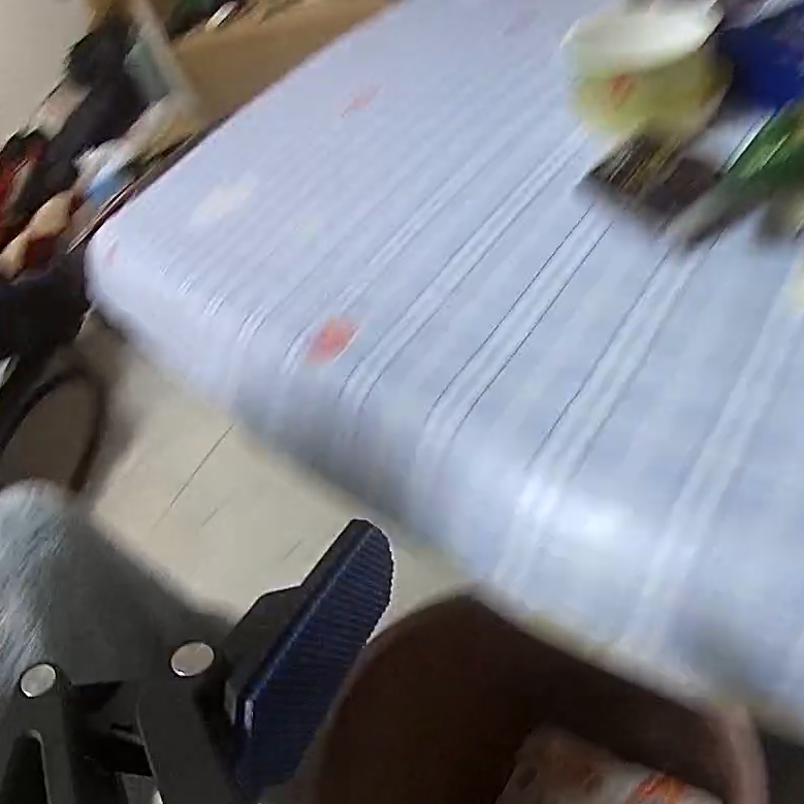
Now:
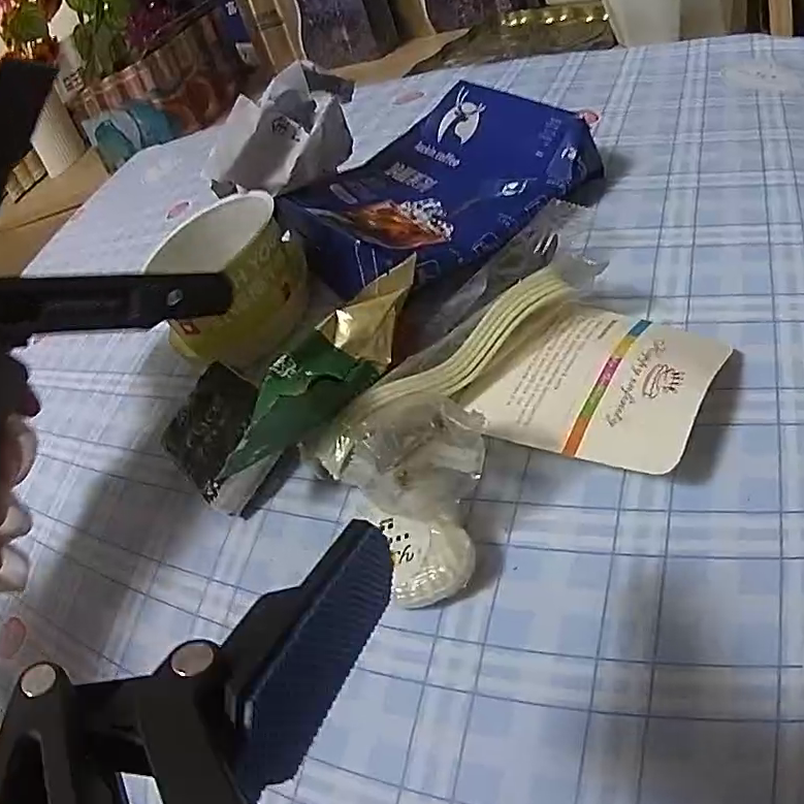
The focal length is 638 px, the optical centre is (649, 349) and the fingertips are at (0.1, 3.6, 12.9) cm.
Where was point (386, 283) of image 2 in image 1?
out of view
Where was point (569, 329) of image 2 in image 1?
out of view
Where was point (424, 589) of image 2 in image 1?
out of view
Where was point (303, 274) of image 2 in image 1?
[728, 80]
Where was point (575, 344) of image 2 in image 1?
out of view
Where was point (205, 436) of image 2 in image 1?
[644, 184]
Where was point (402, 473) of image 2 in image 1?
out of view
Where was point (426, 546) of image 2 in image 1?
out of view
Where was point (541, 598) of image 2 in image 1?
out of view
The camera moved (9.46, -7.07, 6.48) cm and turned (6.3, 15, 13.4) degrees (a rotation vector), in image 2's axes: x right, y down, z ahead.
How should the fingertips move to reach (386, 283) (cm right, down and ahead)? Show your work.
Match in image 1: out of view, so can't triangulate
Estimated depth ~ 23.8 cm
Right of the camera ~ -10.5 cm
Down from the camera ~ -2.6 cm
Offset = (right, down, depth) - fingertips = (-10.5, -2.6, 23.8) - (0.1, 3.6, 12.9) = (-10.6, -6.2, 10.9) cm
Is that point where the fingertips would close? no
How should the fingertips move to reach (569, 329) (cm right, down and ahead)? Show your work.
Match in image 1: out of view, so can't triangulate
Estimated depth ~ 24.0 cm
Right of the camera = (x - centre x) * depth / focal length = (569 - 649) * 24.0 / 638 = -3.0 cm
Down from the camera = (y - centre y) * depth / focal length = (329 - 349) * 24.0 / 638 = -0.8 cm
Offset = (right, down, depth) - fingertips = (-3.0, -0.8, 24.0) - (0.1, 3.6, 12.9) = (-3.1, -4.4, 11.1) cm
Is that point where the fingertips would close? no
